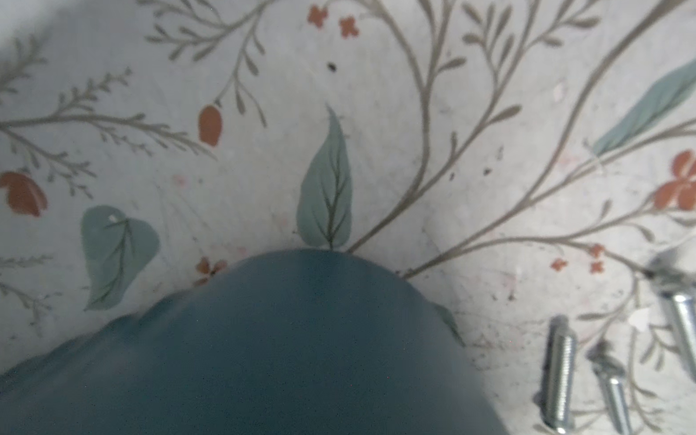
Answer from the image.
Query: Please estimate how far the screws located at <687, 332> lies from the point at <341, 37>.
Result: 4.7 inches
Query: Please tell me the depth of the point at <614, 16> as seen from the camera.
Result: 2.4 inches
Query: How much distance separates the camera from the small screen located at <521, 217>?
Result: Not in the image
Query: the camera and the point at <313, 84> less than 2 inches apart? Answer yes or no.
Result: No
